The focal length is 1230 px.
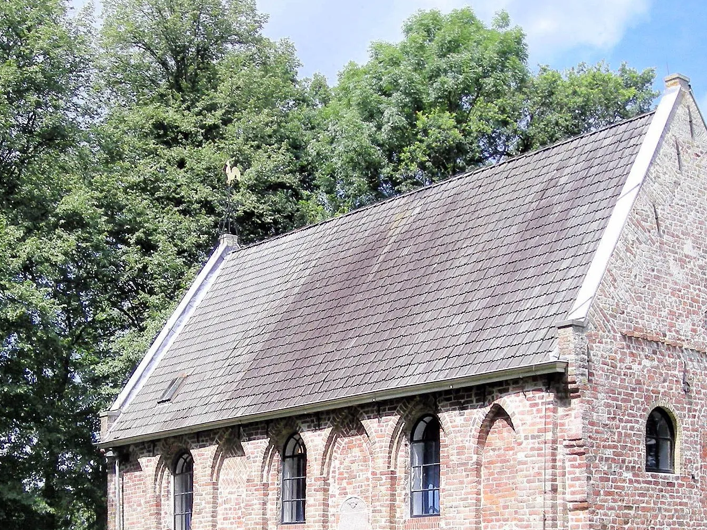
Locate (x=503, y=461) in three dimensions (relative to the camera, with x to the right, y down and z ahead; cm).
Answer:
(253, 333, 2086)

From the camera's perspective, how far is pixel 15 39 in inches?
1508

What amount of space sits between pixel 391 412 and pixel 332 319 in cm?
393

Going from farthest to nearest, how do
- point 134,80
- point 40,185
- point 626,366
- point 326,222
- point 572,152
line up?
1. point 134,80
2. point 40,185
3. point 326,222
4. point 572,152
5. point 626,366

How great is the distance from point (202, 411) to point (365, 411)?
5.48 metres

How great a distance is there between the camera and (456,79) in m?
41.9

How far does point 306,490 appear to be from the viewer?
25041mm

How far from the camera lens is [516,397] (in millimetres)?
20717

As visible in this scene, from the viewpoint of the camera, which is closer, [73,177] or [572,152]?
[572,152]

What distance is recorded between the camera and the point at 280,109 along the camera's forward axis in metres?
45.9

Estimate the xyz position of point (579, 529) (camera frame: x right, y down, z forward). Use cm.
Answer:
(358, 420, 1960)

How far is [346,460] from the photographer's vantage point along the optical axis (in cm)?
2410

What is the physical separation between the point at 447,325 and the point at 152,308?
17047 mm

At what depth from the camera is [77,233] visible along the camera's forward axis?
3612 centimetres

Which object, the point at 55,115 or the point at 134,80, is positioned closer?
the point at 55,115

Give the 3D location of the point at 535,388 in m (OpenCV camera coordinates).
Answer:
(3.01, 2.06, 20.48)

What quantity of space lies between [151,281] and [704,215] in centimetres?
2027

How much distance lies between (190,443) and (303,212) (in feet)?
50.4

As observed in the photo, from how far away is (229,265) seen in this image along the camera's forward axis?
34.3 meters

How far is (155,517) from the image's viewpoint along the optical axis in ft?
97.0

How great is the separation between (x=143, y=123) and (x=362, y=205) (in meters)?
8.24

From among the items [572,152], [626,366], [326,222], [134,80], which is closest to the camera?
[626,366]
